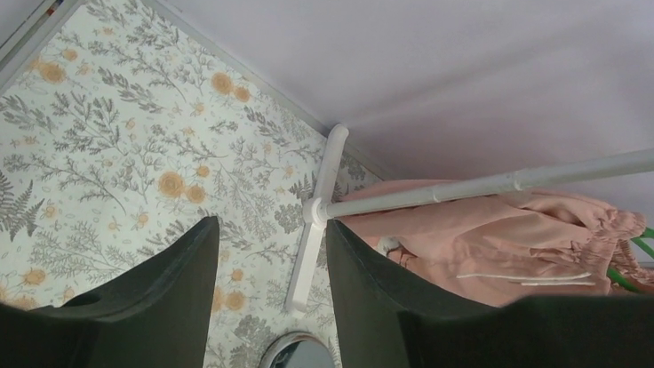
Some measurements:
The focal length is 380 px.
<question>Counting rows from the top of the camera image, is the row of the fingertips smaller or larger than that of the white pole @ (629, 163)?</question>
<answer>larger</answer>
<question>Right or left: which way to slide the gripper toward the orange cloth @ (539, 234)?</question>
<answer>right</answer>
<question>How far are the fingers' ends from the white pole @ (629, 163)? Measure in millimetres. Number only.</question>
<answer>369</answer>
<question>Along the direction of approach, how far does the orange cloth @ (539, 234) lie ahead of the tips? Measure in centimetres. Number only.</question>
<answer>15.9</answer>
